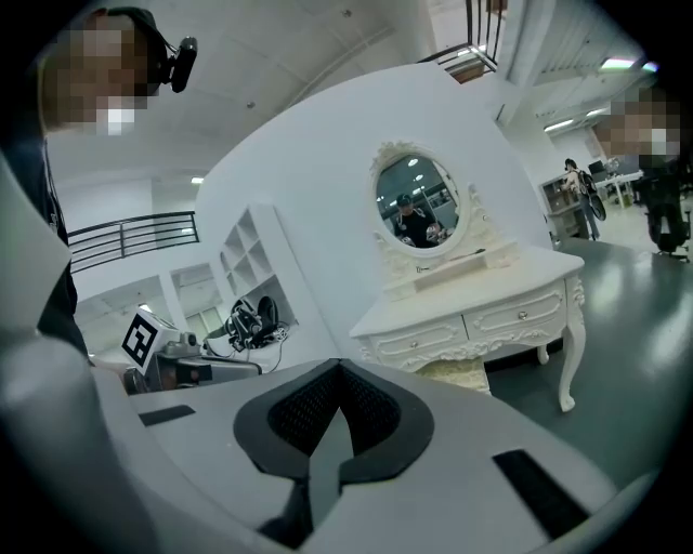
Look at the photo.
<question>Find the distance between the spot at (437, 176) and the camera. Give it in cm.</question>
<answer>72.5 centimeters from the camera.</answer>
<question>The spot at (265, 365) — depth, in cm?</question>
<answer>Around 94.3 centimeters.</answer>
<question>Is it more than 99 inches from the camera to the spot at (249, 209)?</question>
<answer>No</answer>
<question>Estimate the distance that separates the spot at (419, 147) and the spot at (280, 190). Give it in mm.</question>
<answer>I'd say 1117 millimeters.</answer>
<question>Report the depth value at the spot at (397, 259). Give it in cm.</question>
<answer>Maybe 91.7 centimeters.</answer>
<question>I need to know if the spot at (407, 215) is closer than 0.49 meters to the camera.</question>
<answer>No</answer>
